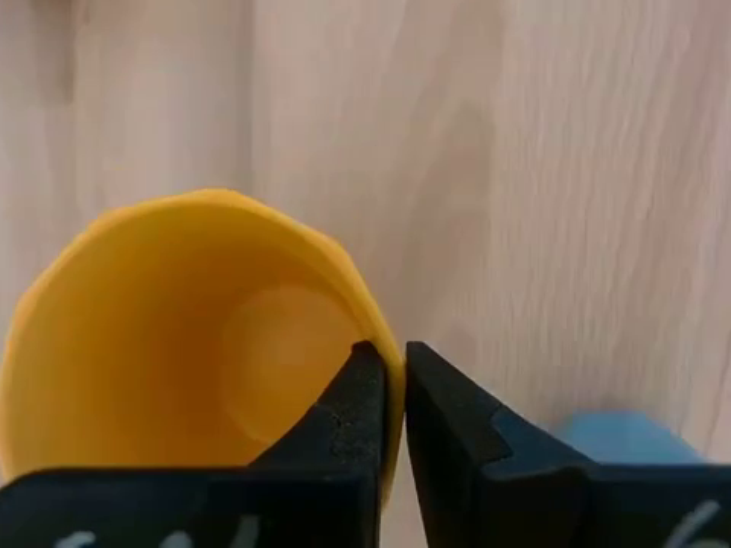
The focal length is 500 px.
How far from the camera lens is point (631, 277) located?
20.9 cm

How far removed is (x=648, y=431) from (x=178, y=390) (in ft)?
0.616

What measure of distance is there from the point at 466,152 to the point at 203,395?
0.455 ft

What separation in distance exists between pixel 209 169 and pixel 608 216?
19.5 cm

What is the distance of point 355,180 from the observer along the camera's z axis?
0.695ft

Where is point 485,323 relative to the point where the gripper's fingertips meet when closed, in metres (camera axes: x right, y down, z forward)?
(0.045, 0.002, 0.108)

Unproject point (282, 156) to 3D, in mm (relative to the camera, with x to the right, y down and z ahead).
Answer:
(-36, -51, 213)

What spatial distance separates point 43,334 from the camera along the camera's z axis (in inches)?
4.20

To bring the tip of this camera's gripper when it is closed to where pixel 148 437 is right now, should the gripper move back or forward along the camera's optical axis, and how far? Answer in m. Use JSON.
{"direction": "forward", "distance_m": 0.030}

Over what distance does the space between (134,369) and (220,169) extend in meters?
0.151

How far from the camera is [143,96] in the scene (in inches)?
10.20

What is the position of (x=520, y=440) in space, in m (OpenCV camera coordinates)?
(0.020, 0.022, 0.064)

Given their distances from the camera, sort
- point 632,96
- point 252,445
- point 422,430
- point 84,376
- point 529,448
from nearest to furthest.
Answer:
1. point 529,448
2. point 422,430
3. point 84,376
4. point 252,445
5. point 632,96

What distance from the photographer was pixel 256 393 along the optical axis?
17.1 cm

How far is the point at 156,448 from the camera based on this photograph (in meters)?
0.140

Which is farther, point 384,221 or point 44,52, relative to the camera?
point 44,52

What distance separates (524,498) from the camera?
1.93 inches

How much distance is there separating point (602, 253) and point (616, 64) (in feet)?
0.244

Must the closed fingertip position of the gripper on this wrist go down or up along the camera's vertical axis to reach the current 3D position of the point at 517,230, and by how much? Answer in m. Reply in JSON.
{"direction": "up", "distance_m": 0.038}

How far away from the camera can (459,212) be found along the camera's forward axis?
210 mm

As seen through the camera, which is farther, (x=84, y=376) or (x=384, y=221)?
(x=384, y=221)

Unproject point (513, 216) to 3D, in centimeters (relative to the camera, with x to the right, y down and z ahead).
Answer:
(6.2, -2.4, 20.9)

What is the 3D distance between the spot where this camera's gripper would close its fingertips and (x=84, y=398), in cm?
7.9

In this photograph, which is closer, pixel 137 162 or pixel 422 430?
pixel 422 430

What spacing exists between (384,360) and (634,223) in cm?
15.6

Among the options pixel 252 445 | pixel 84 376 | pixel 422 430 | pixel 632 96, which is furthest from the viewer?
pixel 632 96

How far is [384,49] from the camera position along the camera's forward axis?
0.202 metres
